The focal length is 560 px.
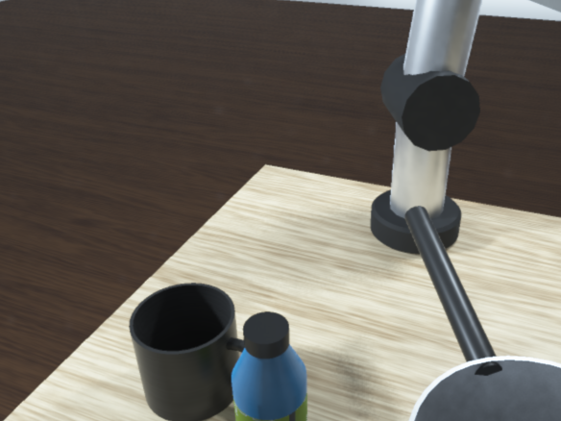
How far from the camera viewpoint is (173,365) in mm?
439

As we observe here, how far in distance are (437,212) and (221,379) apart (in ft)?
1.107

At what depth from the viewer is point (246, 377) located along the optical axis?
0.366 meters

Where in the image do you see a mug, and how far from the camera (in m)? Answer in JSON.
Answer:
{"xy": [193, 371], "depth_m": 0.445}

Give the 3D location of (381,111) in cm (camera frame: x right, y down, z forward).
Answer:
(50.8, -49.2, 276.6)

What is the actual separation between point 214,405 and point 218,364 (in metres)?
0.043

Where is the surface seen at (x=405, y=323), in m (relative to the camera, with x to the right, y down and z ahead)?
(0.128, 0.115, 0.563)

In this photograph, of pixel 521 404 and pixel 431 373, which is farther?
pixel 431 373

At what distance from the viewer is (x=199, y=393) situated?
459 millimetres

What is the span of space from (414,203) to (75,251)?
144.0 cm

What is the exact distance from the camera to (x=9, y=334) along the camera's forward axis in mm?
1519

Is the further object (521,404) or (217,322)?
(217,322)

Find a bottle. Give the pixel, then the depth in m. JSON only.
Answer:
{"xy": [270, 387], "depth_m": 0.362}

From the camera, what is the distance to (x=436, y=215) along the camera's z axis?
0.664 metres

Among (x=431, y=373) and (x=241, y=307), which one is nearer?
(x=431, y=373)

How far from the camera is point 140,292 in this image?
2.044 feet

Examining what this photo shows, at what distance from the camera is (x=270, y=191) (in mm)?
804

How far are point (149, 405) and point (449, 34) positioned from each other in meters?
0.445

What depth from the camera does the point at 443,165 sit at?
62.9cm
